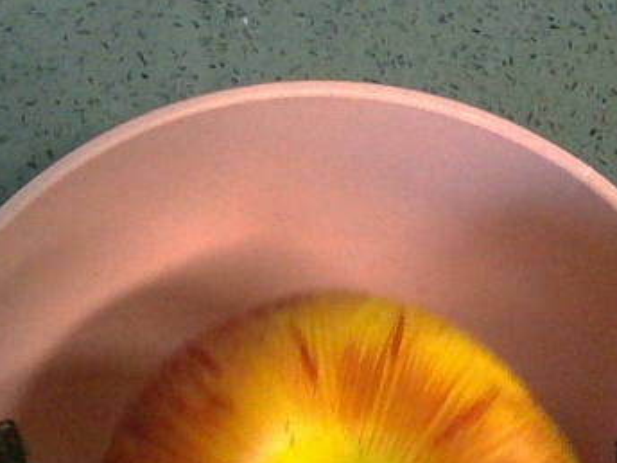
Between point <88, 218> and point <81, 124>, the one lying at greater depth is point <81, 124>.
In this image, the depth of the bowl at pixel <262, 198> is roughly 13.2 centimetres.
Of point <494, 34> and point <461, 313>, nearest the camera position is point <461, 313>.
